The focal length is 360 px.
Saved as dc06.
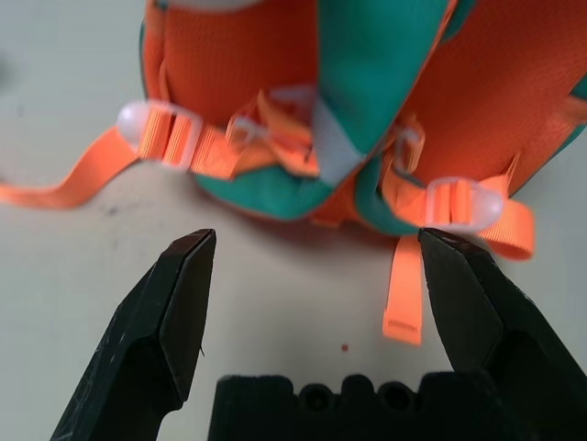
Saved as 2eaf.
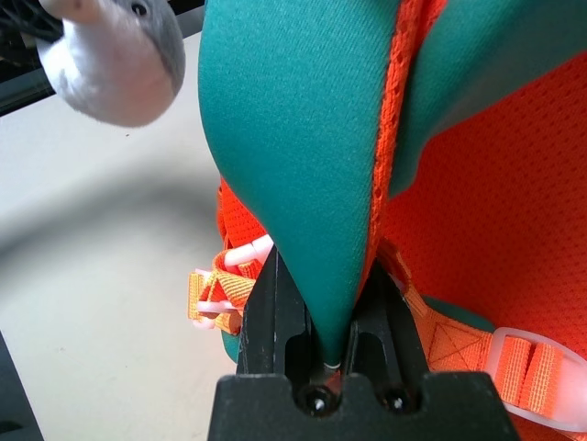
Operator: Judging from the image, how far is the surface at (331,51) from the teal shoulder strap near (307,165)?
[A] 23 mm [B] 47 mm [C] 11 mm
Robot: A
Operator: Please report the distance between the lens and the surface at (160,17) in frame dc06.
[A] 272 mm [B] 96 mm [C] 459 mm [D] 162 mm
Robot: D
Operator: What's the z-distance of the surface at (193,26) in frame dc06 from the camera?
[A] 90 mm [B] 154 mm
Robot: B
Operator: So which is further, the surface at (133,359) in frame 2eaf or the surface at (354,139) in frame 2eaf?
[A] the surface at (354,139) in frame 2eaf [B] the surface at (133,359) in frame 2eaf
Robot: B
